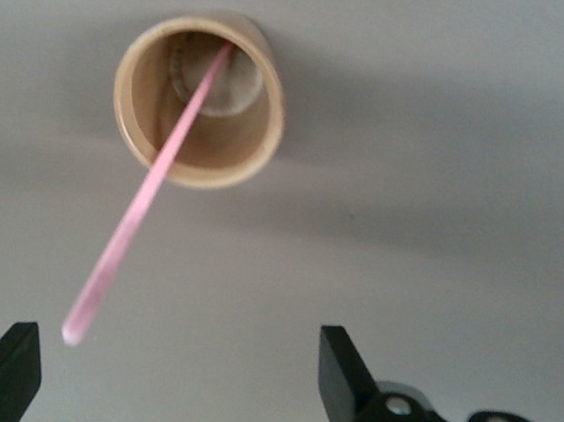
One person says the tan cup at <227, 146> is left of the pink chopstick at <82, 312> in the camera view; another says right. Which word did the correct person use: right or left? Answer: Right.
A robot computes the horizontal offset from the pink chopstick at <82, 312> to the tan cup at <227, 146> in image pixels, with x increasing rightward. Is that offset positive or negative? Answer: Positive.
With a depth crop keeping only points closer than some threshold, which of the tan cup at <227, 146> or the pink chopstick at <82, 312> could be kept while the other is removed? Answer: The pink chopstick.
